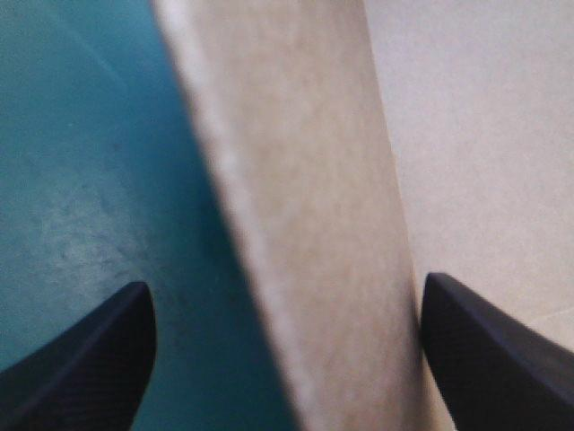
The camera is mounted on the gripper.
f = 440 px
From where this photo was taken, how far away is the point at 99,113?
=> 5.6 inches
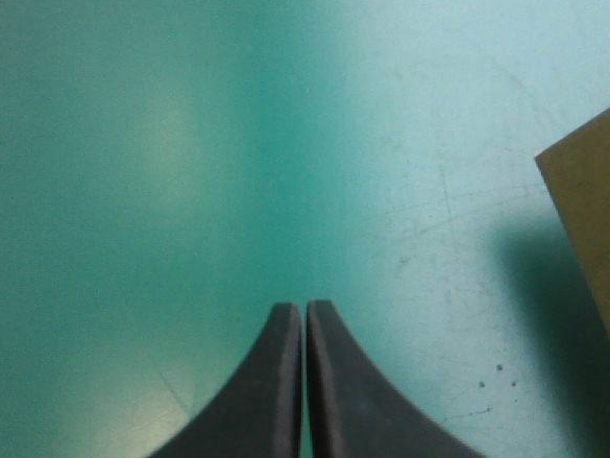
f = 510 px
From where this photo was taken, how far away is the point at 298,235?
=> 12.7 inches
